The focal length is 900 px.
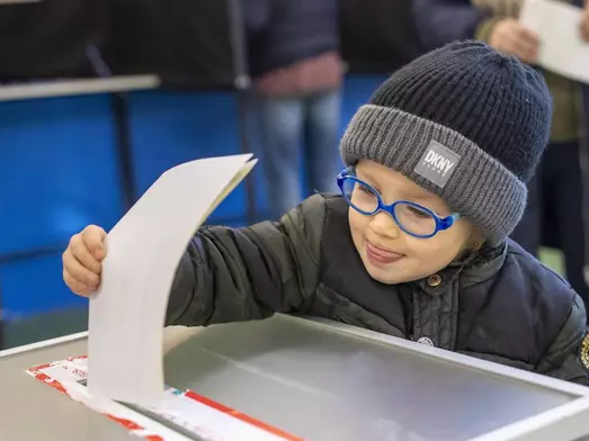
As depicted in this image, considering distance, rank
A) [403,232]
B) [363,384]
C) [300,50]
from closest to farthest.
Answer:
1. [363,384]
2. [403,232]
3. [300,50]

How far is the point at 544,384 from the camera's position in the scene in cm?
68

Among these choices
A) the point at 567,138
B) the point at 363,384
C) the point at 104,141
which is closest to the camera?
the point at 363,384

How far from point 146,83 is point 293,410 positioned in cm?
256

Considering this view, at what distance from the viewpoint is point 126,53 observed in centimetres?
319

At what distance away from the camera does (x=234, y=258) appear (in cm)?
95

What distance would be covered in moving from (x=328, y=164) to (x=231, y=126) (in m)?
0.57

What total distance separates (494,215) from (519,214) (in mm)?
61

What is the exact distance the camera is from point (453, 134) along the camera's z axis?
921 mm

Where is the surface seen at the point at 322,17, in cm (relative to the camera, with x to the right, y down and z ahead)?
(9, -62, 275)

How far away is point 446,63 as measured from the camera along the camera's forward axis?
962mm

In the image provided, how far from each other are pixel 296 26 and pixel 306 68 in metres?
0.13

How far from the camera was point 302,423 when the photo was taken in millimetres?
637

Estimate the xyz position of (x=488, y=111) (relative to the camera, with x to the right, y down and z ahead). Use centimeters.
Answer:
(20, -11, 92)

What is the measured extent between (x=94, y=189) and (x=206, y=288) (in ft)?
8.16

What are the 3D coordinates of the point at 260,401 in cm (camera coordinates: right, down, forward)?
(-3, 14, 69)

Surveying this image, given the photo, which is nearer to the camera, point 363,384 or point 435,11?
point 363,384

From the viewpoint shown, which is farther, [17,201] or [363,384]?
[17,201]

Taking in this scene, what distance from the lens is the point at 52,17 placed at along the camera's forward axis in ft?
10.1

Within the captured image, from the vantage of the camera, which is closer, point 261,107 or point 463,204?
point 463,204

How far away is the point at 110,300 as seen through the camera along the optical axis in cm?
72

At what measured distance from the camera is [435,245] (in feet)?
3.01

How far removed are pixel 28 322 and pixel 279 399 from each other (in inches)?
99.8
